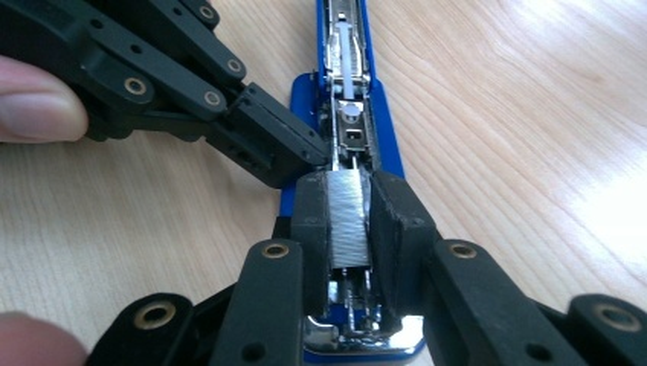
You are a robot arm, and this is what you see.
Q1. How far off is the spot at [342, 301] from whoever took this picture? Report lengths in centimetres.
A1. Around 9.5 centimetres.

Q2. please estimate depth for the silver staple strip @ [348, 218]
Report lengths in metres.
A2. Close to 0.096 metres.

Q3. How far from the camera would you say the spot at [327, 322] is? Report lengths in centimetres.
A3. About 9.6 centimetres.

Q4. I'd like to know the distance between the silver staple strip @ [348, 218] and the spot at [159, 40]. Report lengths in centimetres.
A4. Straight line: 8.4 centimetres.

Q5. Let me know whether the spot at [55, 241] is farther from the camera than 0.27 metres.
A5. no

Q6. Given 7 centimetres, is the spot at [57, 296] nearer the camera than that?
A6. no

